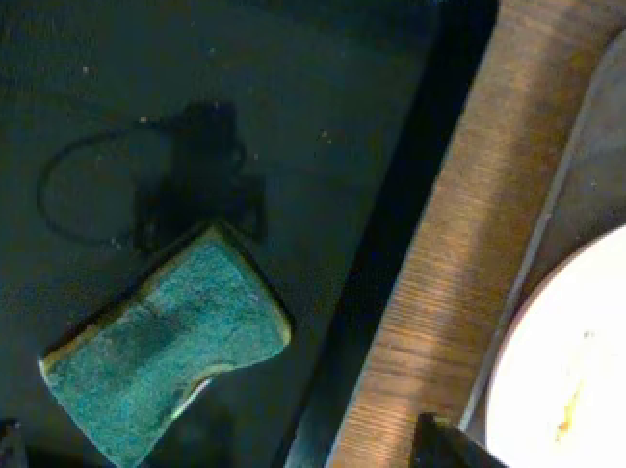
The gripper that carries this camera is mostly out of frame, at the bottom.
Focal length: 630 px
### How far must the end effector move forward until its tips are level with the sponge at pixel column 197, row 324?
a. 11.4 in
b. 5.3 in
b

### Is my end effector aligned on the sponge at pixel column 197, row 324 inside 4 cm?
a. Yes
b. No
b

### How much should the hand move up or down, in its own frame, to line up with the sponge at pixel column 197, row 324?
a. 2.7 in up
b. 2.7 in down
b

